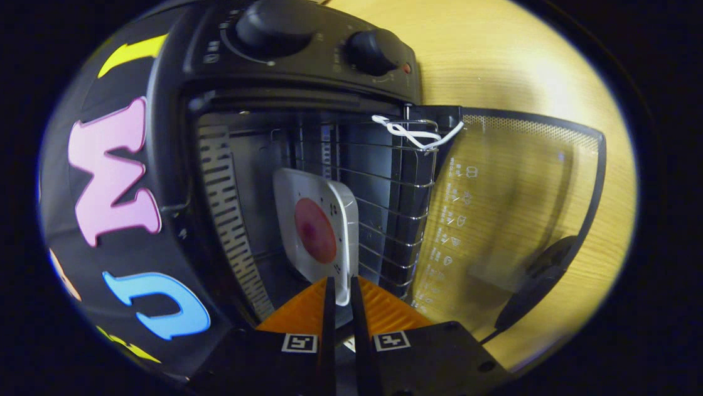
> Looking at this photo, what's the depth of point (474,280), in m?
Around 0.149 meters
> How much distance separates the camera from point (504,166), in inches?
Around 5.0 inches
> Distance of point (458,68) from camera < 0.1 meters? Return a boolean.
False
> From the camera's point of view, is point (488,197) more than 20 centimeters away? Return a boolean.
False
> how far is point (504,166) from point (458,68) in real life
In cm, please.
Around 11.0 centimeters
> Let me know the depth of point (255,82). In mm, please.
Around 67 millimeters
